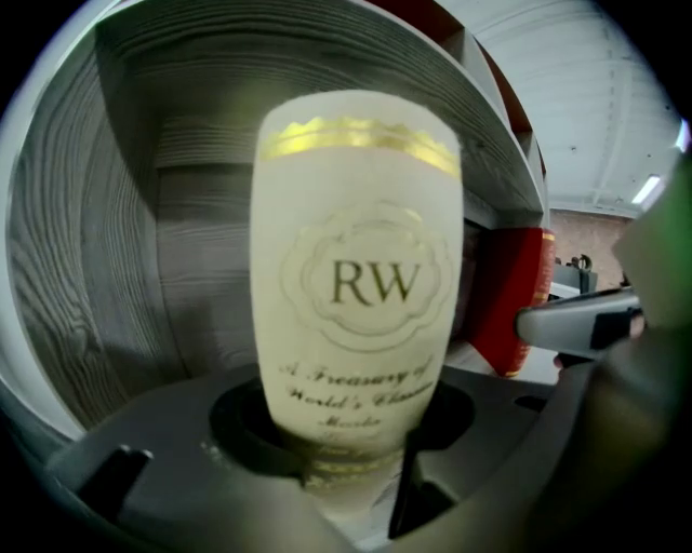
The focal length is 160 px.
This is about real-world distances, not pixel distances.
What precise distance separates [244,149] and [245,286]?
0.426ft

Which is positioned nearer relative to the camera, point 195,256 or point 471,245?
point 195,256

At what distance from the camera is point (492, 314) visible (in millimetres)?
266

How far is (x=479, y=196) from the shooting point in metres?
0.241

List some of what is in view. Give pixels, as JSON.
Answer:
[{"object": "cream book", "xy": [356, 270]}]

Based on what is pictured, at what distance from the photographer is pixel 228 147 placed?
0.100 meters

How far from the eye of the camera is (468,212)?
24.5 centimetres

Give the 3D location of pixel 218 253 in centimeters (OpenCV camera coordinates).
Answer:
(-12.1, -2.3, 13.2)

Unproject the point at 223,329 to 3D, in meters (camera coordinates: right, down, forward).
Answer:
(-0.133, 0.058, 0.149)

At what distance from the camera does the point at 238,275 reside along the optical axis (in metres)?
0.145

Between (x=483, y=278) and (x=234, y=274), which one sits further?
(x=483, y=278)

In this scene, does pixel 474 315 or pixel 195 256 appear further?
pixel 474 315

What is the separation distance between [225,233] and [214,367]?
0.519 ft

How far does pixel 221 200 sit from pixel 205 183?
0.023 metres

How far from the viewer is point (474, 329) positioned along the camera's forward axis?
316 mm

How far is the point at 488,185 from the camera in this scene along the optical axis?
0.628 ft

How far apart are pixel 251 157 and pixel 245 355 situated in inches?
8.23

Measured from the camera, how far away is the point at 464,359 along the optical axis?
0.912 ft
